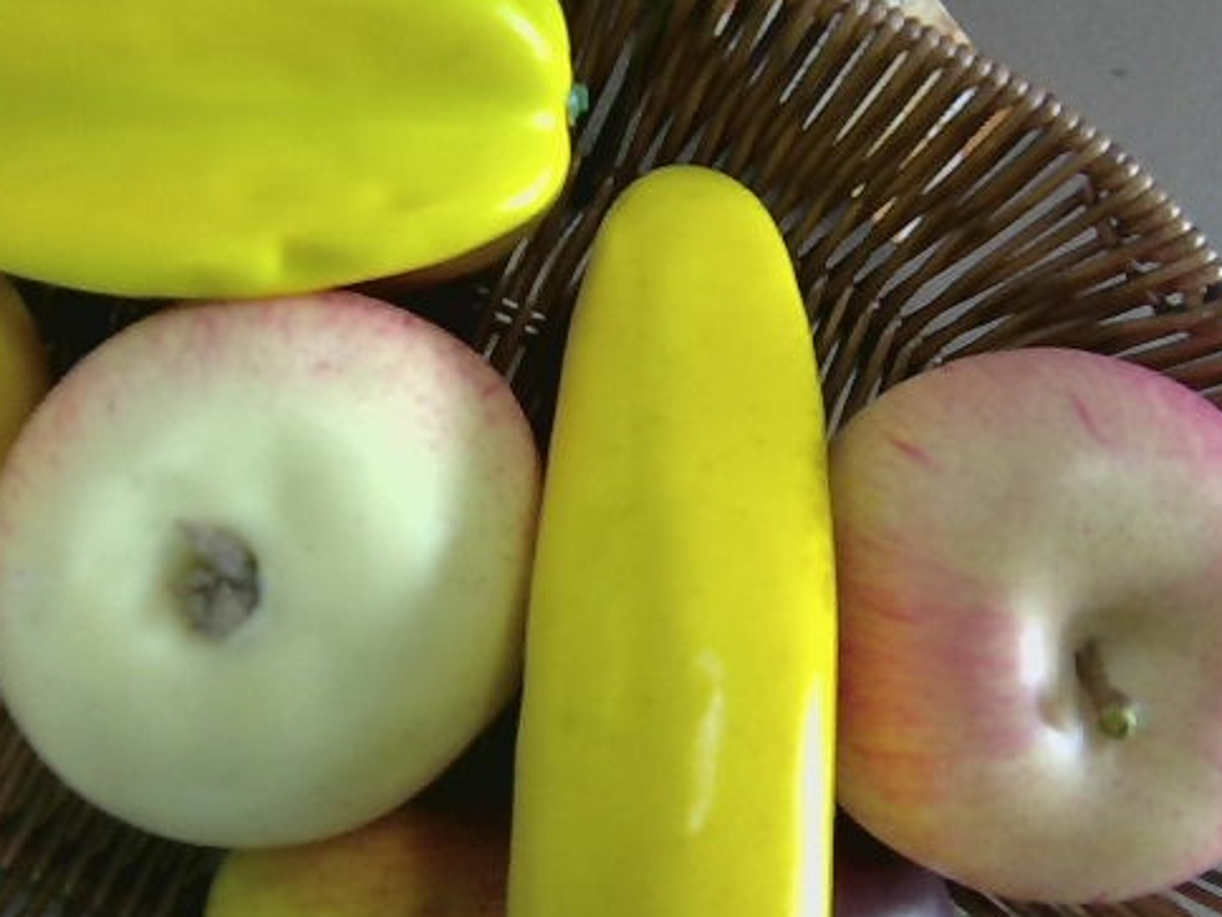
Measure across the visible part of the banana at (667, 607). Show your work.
Actual size ≈ 3.8 cm
Endpoints: (532, 603), (835, 614)
Apparent size = √((835 − 532)² + (614 − 603)²) = 303 px
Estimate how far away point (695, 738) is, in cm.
13.2
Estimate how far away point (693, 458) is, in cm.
15.0
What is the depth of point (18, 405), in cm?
16.5
